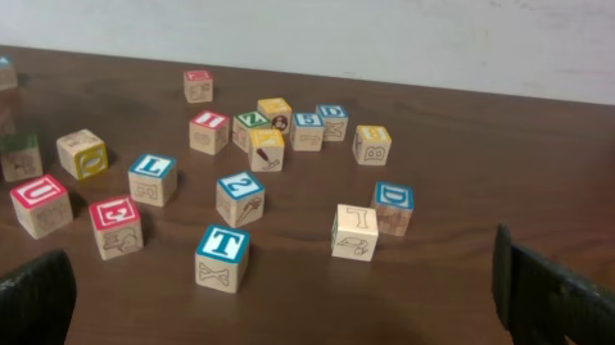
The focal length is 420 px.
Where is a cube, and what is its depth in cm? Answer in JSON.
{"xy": [221, 258], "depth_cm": 27.2}
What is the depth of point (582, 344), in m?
0.071
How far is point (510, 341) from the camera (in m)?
0.277
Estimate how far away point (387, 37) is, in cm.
59.9
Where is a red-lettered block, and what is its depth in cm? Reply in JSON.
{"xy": [114, 214], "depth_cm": 29.6}
